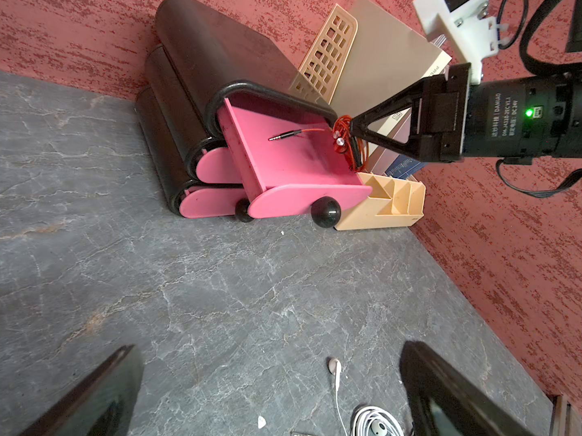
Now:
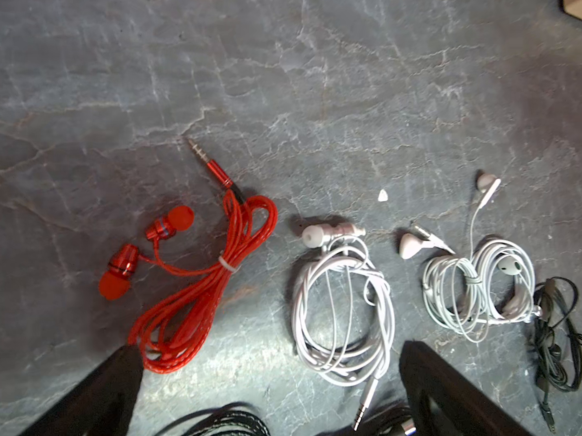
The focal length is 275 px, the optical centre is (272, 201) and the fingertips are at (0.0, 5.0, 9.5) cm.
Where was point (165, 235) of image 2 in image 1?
out of view
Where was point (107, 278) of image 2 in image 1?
out of view
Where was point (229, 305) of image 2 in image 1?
out of view
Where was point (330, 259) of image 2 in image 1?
out of view
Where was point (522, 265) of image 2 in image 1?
[386, 424]
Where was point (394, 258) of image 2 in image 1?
out of view
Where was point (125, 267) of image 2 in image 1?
out of view
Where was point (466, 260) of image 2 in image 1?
out of view
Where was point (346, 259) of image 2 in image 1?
out of view
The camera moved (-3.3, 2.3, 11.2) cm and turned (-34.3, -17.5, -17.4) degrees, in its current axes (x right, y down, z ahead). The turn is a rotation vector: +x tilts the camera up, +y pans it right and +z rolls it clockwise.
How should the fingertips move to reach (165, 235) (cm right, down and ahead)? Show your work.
Match in image 1: out of view, so can't triangulate
Estimated depth ≈ 13.3 cm
Right of the camera = (x - centre x) · depth / focal length = (165 - 272) · 13.3 / 275 = -5.2 cm
Down from the camera = (y - centre y) · depth / focal length = (235 - 201) · 13.3 / 275 = 1.6 cm
Offset = (right, down, depth) - fingertips = (-5.2, 1.6, 13.3) - (0.0, 5.0, 9.5) = (-5.2, -3.4, 3.8) cm
Between the fingers? no
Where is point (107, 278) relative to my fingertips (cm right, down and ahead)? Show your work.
Match in image 1: out of view, so can't triangulate
Estimated depth ≈ 12.3 cm
Right of the camera ≈ -7.4 cm
Down from the camera ≈ 3.2 cm
Offset = (right, down, depth) - fingertips = (-7.4, 3.2, 12.3) - (0.0, 5.0, 9.5) = (-7.4, -1.8, 2.8) cm
Between the fingers? no
